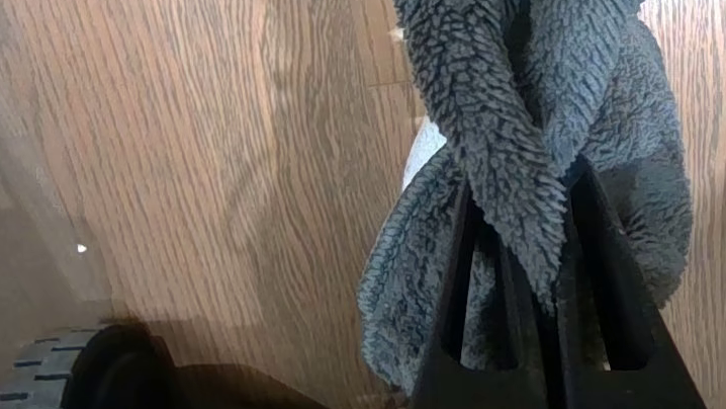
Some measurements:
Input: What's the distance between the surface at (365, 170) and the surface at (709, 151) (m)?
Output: Approximately 0.260 m
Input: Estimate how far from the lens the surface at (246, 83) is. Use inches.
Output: Approximately 19.2 in
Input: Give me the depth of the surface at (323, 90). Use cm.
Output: Approximately 47.9 cm
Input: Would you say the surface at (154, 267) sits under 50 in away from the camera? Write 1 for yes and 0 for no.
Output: 1
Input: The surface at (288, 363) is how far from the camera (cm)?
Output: Approximately 58.6 cm
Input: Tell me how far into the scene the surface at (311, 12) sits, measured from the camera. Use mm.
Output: Approximately 456 mm
